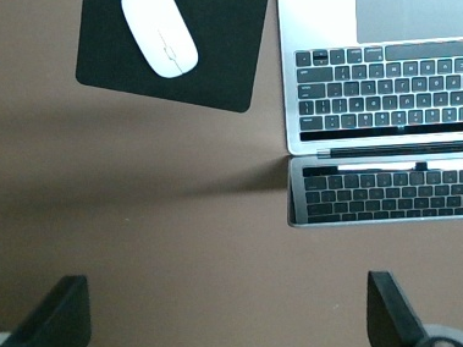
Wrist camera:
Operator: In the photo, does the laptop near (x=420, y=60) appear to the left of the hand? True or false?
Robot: false
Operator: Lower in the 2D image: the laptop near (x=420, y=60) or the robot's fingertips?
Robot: The robot's fingertips are lower in the 2D image.
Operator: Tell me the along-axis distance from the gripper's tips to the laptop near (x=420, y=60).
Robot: It's 36.8 centimeters.
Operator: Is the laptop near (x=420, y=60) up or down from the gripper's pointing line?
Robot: Move up.
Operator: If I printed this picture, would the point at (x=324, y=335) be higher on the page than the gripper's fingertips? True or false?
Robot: False.
